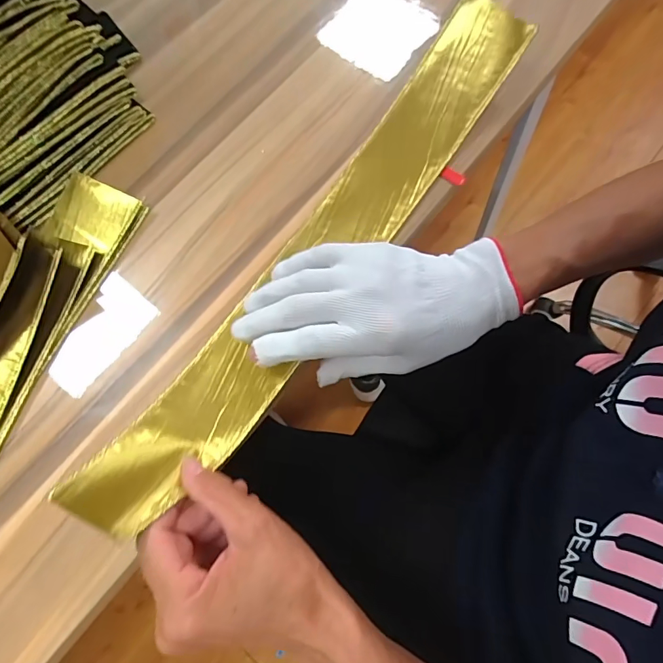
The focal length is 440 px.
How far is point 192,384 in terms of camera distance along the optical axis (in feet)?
0.94

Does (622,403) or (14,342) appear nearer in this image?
(622,403)

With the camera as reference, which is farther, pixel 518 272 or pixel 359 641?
pixel 518 272

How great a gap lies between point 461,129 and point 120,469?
0.33 meters

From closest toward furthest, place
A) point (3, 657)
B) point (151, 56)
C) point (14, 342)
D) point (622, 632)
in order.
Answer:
point (622, 632) < point (3, 657) < point (14, 342) < point (151, 56)

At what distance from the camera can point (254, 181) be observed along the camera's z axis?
346 millimetres

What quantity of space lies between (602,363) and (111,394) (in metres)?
0.44

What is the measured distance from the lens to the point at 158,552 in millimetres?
213

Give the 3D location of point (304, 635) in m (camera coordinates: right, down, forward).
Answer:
(-0.014, 0.156, 0.223)

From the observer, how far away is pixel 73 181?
0.34 m

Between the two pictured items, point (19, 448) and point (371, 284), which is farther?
point (19, 448)

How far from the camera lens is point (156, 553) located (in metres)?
0.21

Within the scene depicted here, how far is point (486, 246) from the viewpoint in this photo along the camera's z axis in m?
0.28

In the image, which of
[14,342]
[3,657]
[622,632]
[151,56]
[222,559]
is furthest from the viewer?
[151,56]

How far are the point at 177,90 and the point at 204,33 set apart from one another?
0.185 ft

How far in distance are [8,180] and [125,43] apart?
170mm

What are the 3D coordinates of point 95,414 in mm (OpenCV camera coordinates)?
(-158, 56, 293)

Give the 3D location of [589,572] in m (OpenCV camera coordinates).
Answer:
(0.122, 0.114, 0.206)

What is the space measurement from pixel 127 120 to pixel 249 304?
0.20m

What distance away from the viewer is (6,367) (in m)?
0.29

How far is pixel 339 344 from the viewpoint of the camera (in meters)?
0.26

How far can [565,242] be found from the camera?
0.29m

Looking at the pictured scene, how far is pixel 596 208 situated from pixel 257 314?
9.48 inches
